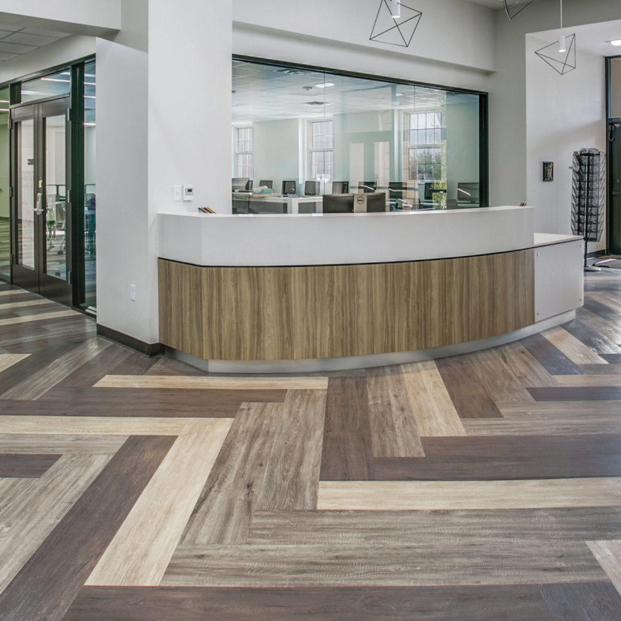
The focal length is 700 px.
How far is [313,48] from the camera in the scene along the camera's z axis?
7137 mm

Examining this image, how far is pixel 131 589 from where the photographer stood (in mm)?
2201

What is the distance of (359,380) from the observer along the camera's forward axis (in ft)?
15.4

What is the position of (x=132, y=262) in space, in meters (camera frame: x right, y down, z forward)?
(-1.40, -0.38, 5.48)

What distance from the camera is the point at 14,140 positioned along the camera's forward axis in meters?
8.47

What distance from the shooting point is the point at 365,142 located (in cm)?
778

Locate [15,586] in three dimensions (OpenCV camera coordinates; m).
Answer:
(-0.93, 0.88, 2.21)

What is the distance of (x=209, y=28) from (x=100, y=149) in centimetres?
139

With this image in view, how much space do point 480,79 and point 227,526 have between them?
8.32 metres

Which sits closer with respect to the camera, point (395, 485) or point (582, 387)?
point (395, 485)

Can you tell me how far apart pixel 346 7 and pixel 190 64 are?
8.87 ft

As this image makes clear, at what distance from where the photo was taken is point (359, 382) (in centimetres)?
462

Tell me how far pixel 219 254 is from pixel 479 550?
2.86 metres

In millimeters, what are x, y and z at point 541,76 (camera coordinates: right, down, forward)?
(3192, -3242, 9625)

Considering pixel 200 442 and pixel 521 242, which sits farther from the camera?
pixel 521 242

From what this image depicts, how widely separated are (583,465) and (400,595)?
1416mm

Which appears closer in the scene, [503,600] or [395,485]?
[503,600]

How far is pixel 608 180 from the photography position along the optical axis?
38.3 ft

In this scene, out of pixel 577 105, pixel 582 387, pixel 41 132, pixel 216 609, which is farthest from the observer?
pixel 577 105

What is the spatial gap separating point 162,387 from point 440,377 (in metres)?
1.86

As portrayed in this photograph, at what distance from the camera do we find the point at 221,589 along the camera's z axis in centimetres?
220

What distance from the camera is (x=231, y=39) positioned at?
5.87 meters

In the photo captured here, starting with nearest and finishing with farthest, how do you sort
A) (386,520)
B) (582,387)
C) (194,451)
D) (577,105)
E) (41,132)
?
(386,520) < (194,451) < (582,387) < (41,132) < (577,105)
